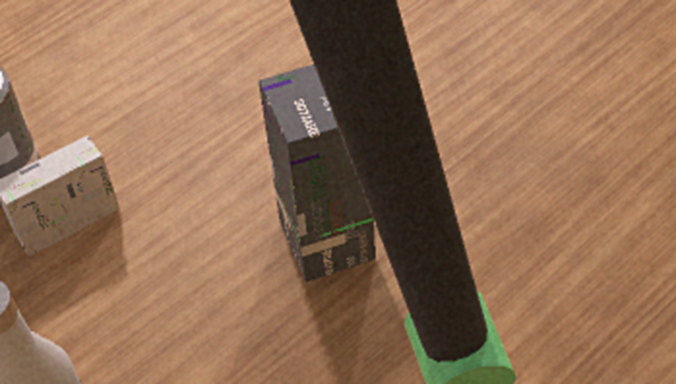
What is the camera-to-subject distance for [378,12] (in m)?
0.443

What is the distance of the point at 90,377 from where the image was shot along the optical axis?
0.908 meters

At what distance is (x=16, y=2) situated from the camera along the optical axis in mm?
1191

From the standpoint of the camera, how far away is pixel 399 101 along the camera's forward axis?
0.483m

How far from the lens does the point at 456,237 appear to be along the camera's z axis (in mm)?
580

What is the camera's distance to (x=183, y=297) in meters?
0.951

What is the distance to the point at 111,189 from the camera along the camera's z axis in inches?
38.98
